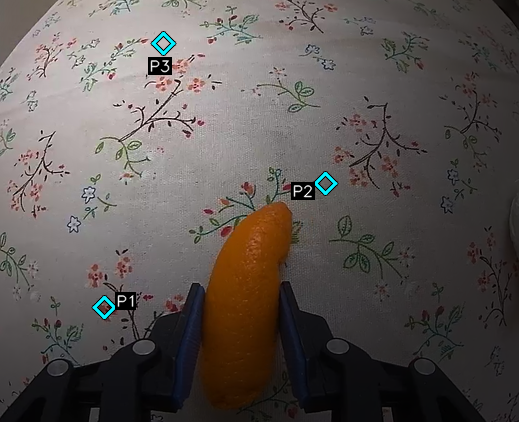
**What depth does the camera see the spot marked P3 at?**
15.9 cm

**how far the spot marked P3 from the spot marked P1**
16.1 cm

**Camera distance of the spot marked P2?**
13.6 cm

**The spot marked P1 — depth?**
12.2 cm

